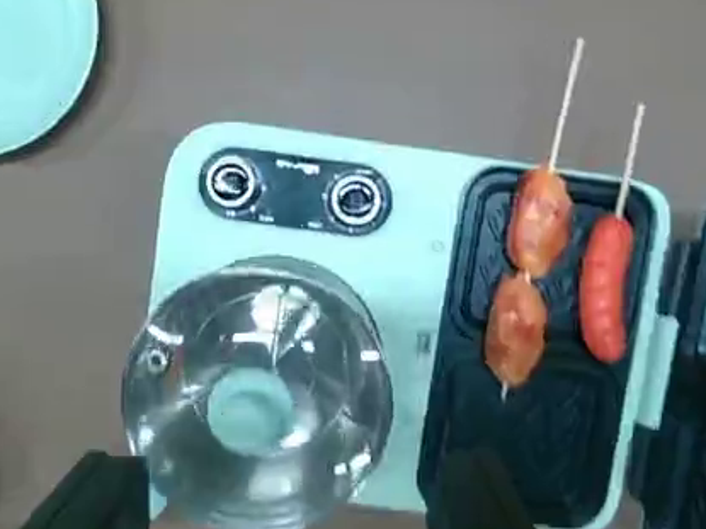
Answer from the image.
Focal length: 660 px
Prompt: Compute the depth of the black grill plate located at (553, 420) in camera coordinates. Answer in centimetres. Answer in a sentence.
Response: The camera's distance to the black grill plate located at (553, 420) comes out to 47.7 cm.

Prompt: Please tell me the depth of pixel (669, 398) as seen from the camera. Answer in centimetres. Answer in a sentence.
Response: The estimated depth of pixel (669, 398) from the camera is 44.9 cm.

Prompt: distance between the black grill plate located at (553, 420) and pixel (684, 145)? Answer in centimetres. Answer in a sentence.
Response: The distance from the black grill plate located at (553, 420) to pixel (684, 145) is 23.6 cm.

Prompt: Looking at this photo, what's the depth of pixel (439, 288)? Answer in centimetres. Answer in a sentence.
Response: The camera is separated from pixel (439, 288) by 46.5 cm.

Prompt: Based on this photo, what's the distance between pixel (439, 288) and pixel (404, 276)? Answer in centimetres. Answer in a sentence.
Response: The Euclidean distance from pixel (439, 288) to pixel (404, 276) measures 2.7 cm.

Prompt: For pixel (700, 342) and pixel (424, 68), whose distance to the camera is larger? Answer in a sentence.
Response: Ranking pixel (700, 342) and pixel (424, 68) by depth, the farther comes out as pixel (424, 68).

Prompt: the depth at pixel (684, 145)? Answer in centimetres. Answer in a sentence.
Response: From the look of it, pixel (684, 145) is 51.2 cm from the camera.

